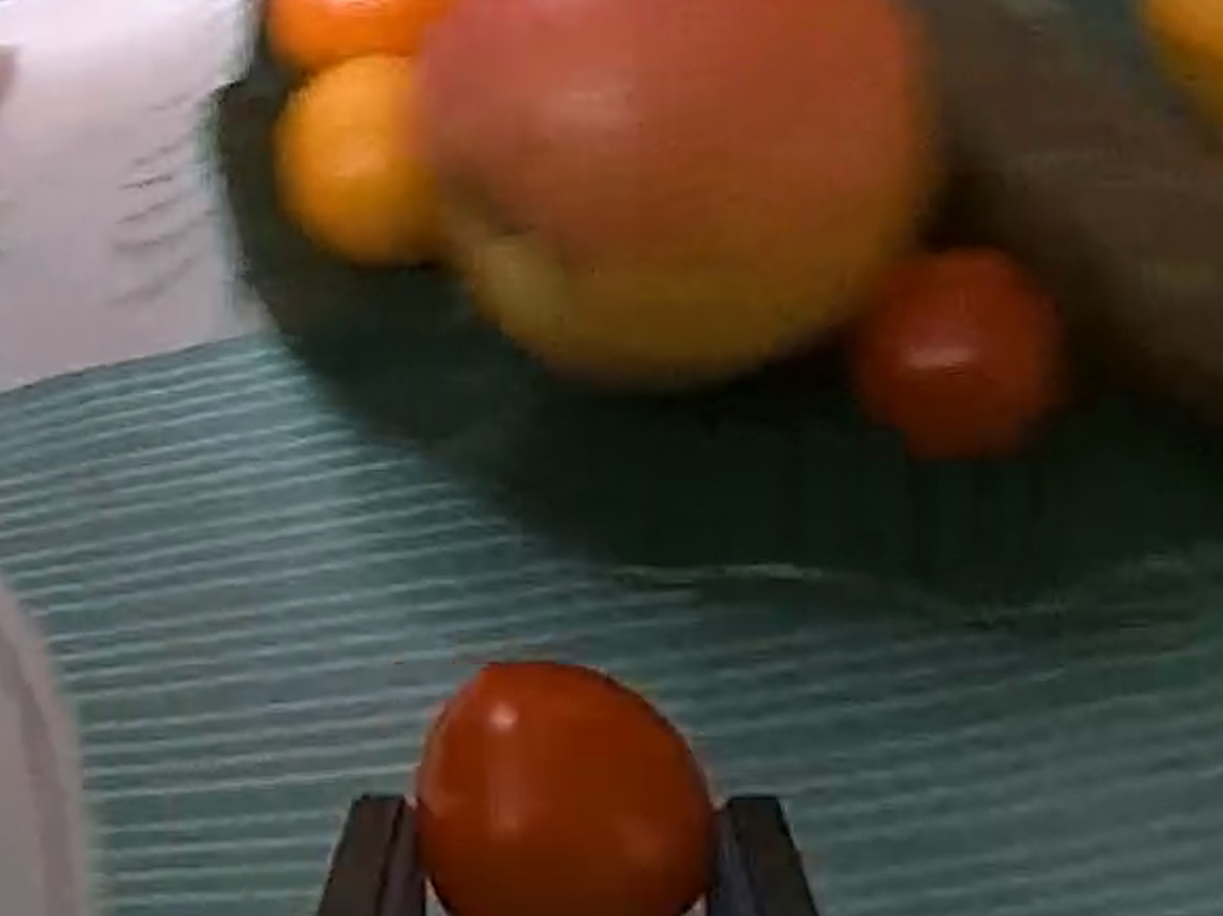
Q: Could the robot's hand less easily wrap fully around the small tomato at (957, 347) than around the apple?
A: No
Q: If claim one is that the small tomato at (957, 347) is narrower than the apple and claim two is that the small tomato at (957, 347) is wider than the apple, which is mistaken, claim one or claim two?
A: Claim two
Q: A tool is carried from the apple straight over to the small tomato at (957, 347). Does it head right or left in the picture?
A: Right
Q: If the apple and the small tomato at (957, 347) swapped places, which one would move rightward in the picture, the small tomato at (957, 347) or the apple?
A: The apple
